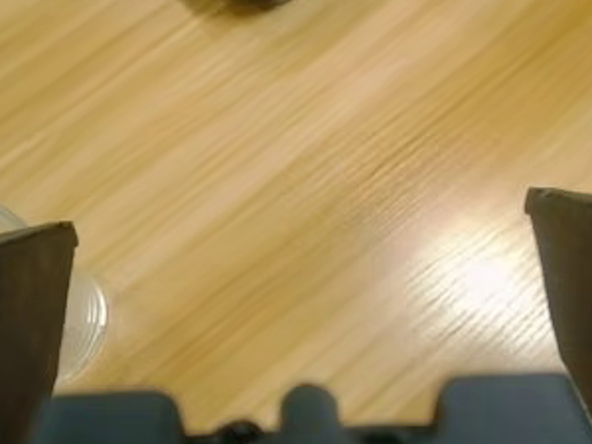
What distance is the spot at pixel <154, 62> from the camera at?
=> Approximately 12.4 inches.
Let me know the depth of the spot at pixel <79, 125>.
=> Approximately 12.0 inches.
What is the distance between the camera and the spot at pixel <506, 403>?
=> Approximately 2.2 inches.
